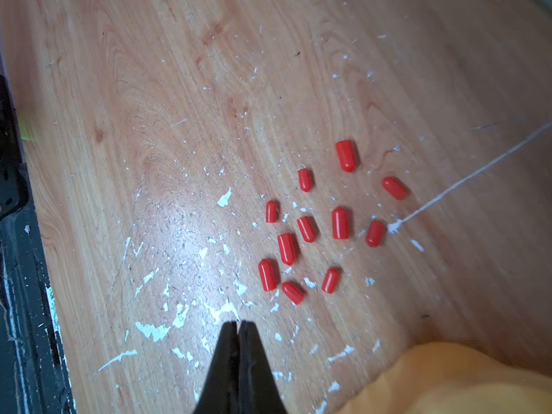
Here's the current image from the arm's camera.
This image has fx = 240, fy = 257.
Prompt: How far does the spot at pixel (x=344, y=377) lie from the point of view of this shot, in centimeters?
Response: That's 19.1 cm.

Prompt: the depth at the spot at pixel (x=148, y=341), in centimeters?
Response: It's roughly 21.7 cm from the lens.

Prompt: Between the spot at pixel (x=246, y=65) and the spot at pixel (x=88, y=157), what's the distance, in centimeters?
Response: Close to 20.7 cm.

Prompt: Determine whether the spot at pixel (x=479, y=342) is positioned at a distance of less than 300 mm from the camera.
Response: yes

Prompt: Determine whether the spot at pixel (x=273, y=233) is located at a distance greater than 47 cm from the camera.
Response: no

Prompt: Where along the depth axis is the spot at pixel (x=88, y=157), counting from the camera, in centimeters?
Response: That's 25.3 cm.

